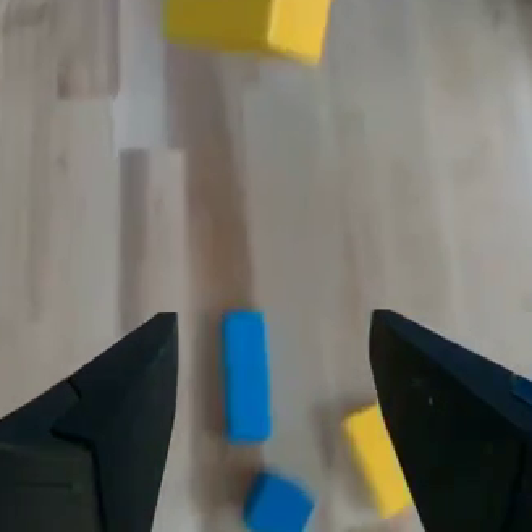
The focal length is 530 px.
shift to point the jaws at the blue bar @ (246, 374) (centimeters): left: 0; down: 13
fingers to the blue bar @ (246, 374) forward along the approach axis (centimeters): 17
